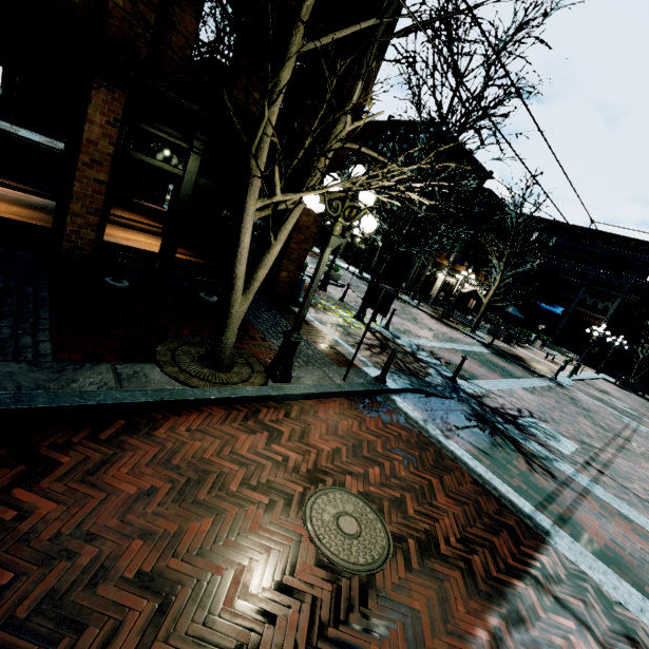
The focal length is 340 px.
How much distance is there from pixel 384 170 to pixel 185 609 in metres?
4.57

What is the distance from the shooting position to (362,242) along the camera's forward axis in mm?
34139

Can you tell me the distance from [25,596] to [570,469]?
932cm

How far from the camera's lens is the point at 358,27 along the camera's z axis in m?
4.01

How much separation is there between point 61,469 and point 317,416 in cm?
336

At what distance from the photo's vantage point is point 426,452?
586 cm

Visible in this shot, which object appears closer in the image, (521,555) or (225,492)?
(225,492)

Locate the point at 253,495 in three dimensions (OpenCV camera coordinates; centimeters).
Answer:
(-75, 182, 362)

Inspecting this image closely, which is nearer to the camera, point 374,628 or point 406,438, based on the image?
point 374,628

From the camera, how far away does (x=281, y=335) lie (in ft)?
26.2

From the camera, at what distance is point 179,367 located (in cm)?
504

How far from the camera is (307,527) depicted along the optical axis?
3.50m

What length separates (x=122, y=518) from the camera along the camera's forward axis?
2.89 metres

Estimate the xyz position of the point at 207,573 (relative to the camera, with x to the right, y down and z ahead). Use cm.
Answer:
(-94, 200, 275)

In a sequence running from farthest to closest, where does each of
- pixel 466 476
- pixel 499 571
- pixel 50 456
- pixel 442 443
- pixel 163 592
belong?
pixel 442 443 > pixel 466 476 > pixel 499 571 > pixel 50 456 > pixel 163 592

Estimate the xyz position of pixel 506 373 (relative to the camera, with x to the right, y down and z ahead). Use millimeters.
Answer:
(7992, 2143, 14805)

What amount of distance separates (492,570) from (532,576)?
2.02ft

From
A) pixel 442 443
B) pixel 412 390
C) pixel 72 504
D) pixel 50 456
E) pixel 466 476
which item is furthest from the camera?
pixel 412 390

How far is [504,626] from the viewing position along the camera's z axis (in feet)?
10.9

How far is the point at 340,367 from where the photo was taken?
752cm

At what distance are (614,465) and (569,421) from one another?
2503 mm

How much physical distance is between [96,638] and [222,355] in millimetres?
3642

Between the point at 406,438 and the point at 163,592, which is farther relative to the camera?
the point at 406,438
